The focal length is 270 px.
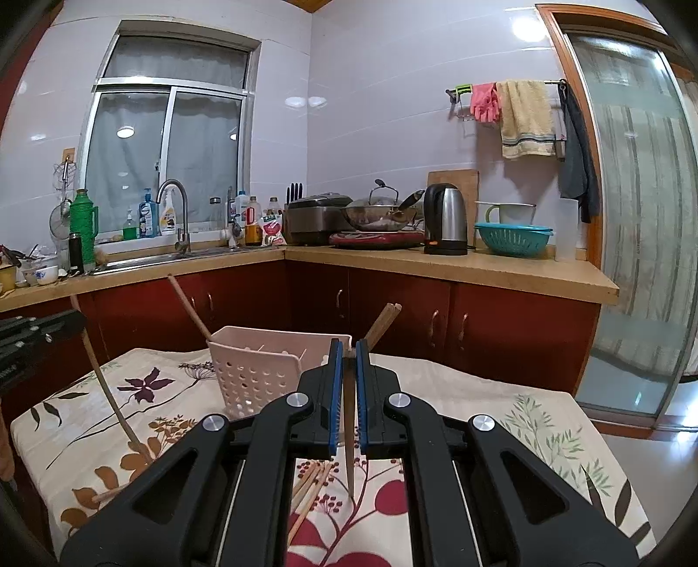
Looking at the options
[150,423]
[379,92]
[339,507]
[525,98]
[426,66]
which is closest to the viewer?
[339,507]

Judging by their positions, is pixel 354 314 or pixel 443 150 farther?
pixel 443 150

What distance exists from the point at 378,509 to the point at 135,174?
1819 mm

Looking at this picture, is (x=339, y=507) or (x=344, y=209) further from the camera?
(x=344, y=209)

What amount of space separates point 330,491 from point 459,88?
1398 mm

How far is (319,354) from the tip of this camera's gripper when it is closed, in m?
0.23

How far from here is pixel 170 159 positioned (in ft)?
4.14

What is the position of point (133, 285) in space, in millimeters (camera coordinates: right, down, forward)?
(-703, 16, 666)

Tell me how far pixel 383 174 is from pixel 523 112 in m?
0.82

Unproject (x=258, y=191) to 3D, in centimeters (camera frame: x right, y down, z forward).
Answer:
(-57.3, -56.4, 157.1)

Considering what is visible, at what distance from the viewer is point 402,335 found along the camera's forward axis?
761 mm

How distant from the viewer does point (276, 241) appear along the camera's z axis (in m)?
1.32

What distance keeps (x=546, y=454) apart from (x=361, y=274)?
69.6 cm

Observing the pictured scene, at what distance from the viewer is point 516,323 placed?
534 millimetres

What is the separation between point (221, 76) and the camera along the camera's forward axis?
1.36 m

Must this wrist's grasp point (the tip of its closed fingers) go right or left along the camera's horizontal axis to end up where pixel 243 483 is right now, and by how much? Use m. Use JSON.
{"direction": "left", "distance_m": 0.026}

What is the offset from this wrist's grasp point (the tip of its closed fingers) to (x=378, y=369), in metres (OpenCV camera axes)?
(0.010, -0.003, -0.030)

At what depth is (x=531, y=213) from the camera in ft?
2.59

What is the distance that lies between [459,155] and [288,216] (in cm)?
86.8

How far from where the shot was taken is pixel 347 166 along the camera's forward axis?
1.54 metres

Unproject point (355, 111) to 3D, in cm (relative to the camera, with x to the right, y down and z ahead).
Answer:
(3.9, -104.8, 142.3)

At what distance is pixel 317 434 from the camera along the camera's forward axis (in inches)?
2.69

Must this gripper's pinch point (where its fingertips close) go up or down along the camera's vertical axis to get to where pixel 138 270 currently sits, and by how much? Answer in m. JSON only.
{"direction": "up", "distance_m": 0.071}

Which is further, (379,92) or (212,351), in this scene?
(379,92)

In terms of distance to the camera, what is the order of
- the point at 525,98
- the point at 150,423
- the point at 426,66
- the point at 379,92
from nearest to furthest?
1. the point at 150,423
2. the point at 525,98
3. the point at 426,66
4. the point at 379,92

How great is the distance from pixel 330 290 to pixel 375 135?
978 millimetres

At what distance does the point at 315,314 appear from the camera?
1.04 meters
